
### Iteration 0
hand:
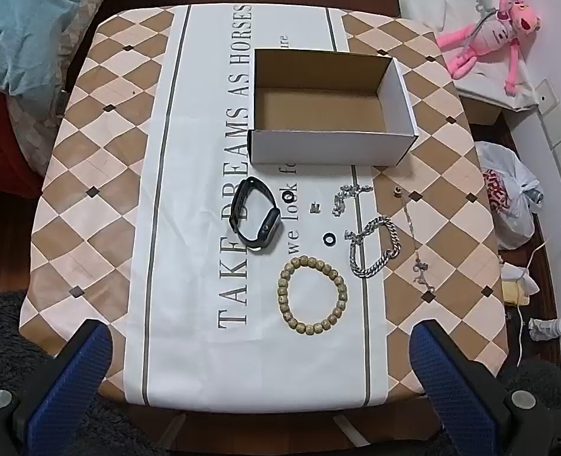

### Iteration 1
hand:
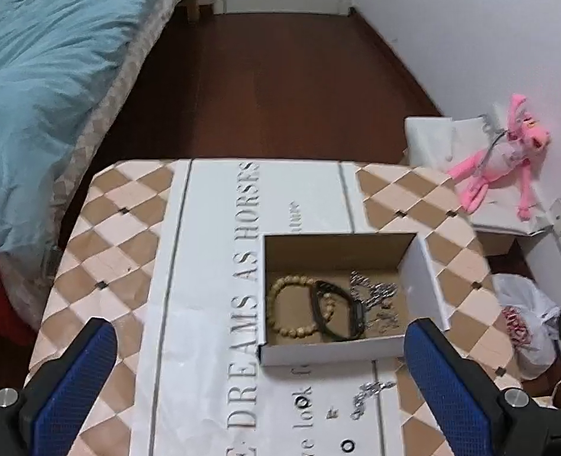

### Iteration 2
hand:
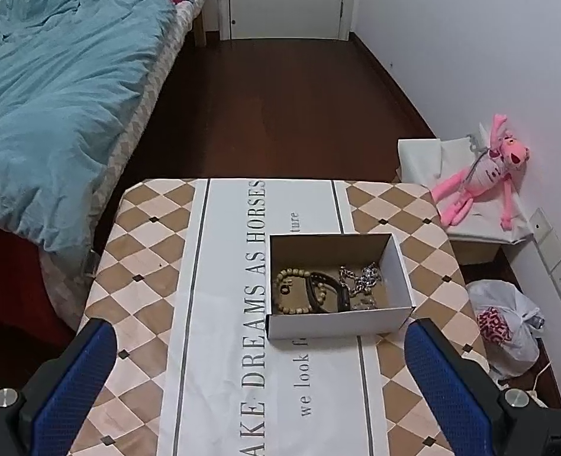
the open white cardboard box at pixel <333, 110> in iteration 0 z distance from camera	17.6 inches
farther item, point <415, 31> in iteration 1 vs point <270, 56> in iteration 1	Point <270, 56> in iteration 1
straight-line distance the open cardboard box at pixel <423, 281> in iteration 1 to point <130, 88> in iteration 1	30.0 inches
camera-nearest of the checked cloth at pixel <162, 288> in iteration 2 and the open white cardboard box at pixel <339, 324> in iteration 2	The open white cardboard box
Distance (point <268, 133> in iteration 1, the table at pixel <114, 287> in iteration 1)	40.1 inches
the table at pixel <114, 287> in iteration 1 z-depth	15.6 inches
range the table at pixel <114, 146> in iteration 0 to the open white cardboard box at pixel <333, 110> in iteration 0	11.0 inches
